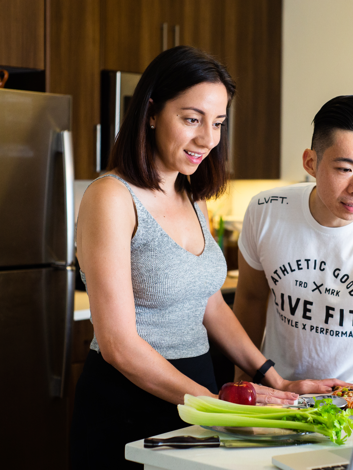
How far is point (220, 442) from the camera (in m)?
1.097
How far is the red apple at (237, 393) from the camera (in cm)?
120.0
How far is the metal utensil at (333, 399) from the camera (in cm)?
128.4
